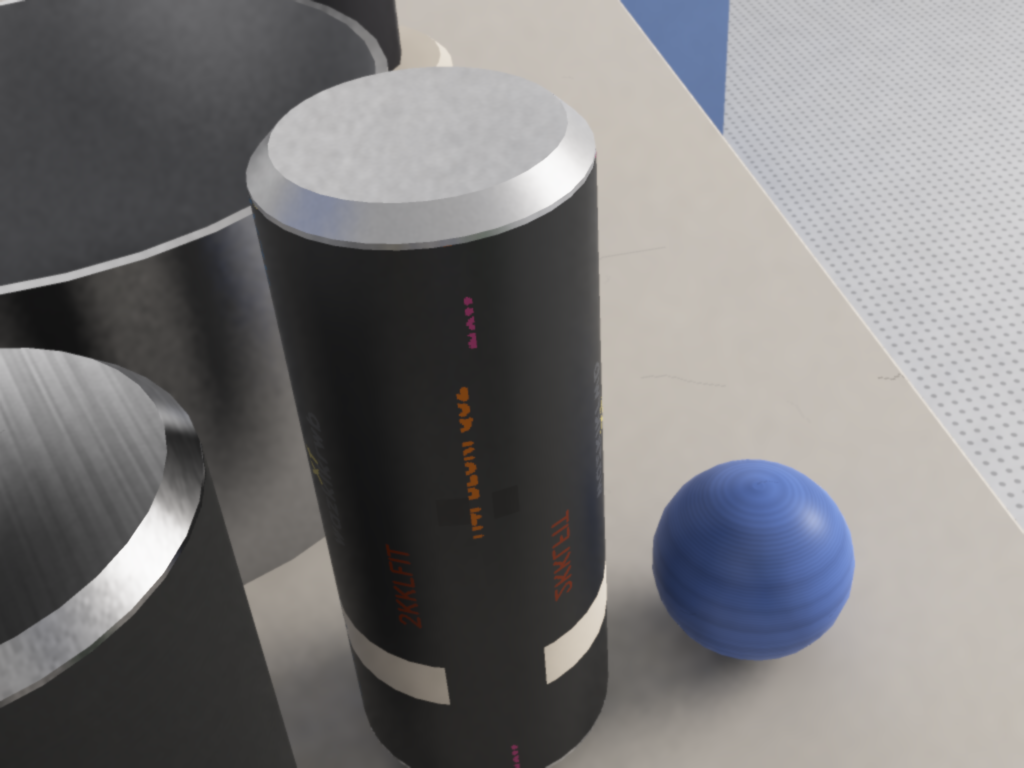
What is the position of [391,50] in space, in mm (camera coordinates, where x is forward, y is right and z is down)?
(439, -44, -122)

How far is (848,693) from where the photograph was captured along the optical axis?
10.05 inches

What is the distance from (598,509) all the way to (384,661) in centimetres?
4.9

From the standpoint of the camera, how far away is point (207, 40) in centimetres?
36.0

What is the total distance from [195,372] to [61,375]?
0.075 meters

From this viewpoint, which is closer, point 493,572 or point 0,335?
point 493,572

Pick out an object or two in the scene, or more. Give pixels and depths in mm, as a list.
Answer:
- ball (753, 560): 238 mm

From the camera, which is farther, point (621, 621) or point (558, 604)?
point (621, 621)

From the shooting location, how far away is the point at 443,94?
0.188 metres

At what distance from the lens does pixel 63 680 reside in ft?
0.457

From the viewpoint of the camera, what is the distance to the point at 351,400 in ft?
0.596

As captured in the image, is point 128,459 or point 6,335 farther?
point 6,335

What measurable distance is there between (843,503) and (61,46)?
26.3 cm

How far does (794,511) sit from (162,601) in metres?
0.136

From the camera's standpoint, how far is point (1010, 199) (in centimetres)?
215.7

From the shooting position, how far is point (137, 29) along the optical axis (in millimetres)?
362

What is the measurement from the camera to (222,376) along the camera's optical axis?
256mm

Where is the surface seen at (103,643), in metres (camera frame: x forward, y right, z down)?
(0.142, -0.048, 0.031)
